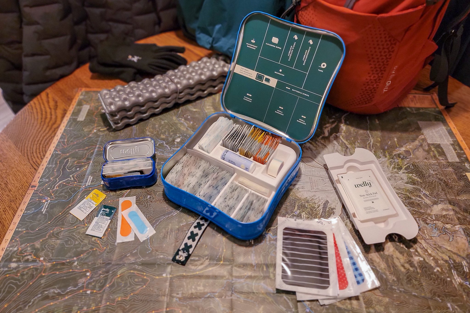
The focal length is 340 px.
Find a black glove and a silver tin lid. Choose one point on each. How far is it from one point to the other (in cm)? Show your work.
Black glove: pixel (141, 57), depth ≈ 68.0 cm
Silver tin lid: pixel (129, 148), depth ≈ 56.9 cm
Offset in the image plane ≈ 18.7 cm
Depth offset = 68.0 − 56.9 = 11.1 cm
Straight-line distance = √(offset in the image plane² + depth offset²) = √(18.7² + 11.1²) = 21.7 cm
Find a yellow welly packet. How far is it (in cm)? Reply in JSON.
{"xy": [87, 204], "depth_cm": 51.5}
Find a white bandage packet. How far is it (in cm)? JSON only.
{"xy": [366, 195], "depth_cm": 51.7}
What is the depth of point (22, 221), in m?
0.496
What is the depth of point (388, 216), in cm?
49.8
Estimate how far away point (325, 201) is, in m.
0.523
